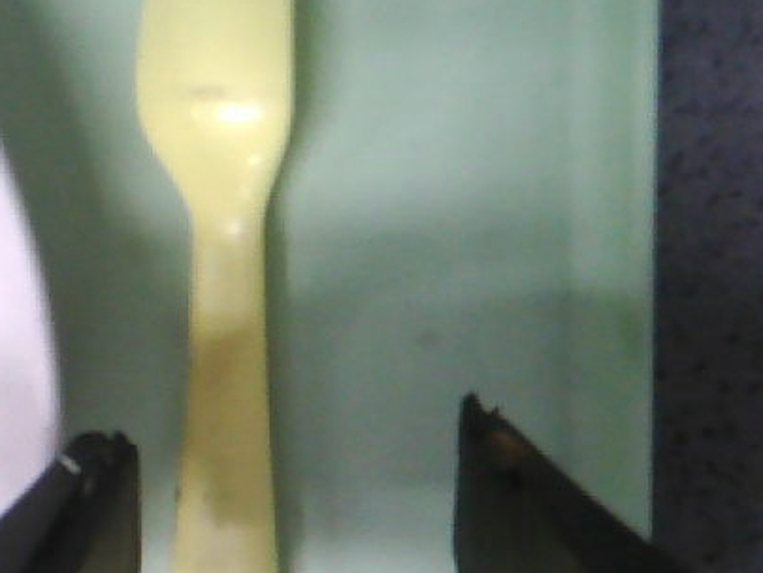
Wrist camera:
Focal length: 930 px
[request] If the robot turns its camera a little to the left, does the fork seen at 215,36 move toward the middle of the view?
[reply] yes
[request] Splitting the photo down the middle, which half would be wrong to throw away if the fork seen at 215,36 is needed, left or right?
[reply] left
